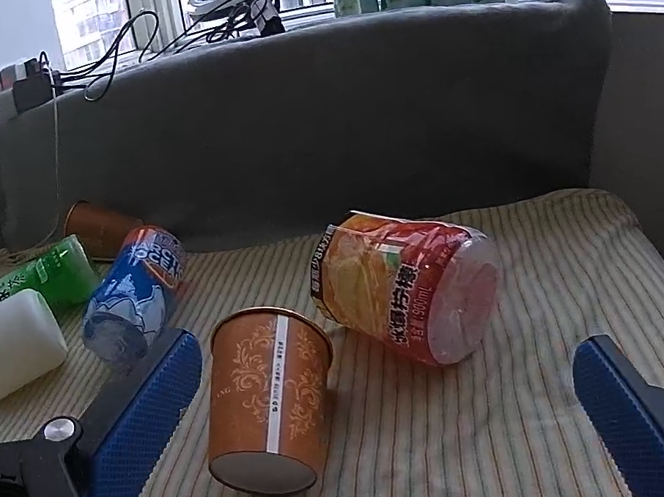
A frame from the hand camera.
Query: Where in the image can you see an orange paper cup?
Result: (269, 397)
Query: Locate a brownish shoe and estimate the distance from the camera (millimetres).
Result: I'd need a view that shows the brownish shoe, and this one doesn't.
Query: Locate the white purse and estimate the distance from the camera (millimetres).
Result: I don't see the white purse anywhere in the frame.
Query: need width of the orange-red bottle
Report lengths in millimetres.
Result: 74 mm.
